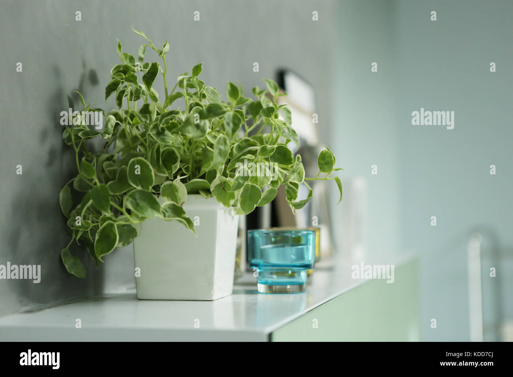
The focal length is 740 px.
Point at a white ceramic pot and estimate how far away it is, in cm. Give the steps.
Pixel: (188, 254)
Edges: (137, 292), (238, 217)
Span in pixels = sqrt((238 - 137)^2 + (292 - 217)^2) = 126 px
Physical span ≈ 14.6 cm
Distance = focal length * physical span / span in pixels = 740 * 14.6 / 126 = 85.7 cm
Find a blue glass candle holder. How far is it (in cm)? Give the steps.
Pixel: (281, 259)
Edges: (248, 235), (307, 276)
Span in pixels = sqrt((307 - 248)^2 + (276 - 235)^2) = 72 px
Physical span ≈ 9.2 cm
Distance = focal length * physical span / span in pixels = 740 * 9.2 / 72 = 94.6 cm
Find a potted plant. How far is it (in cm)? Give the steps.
Pixel: (178, 174)
Edges: (61, 252), (285, 107)
Span in pixels = sqrt((285 - 61)^2 + (252 - 107)^2) = 267 px
Physical span ≈ 30.9 cm
Distance = focal length * physical span / span in pixels = 740 * 30.9 / 267 = 85.6 cm
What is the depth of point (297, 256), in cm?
93.7
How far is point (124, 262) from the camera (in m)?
0.982
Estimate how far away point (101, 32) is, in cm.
93.3
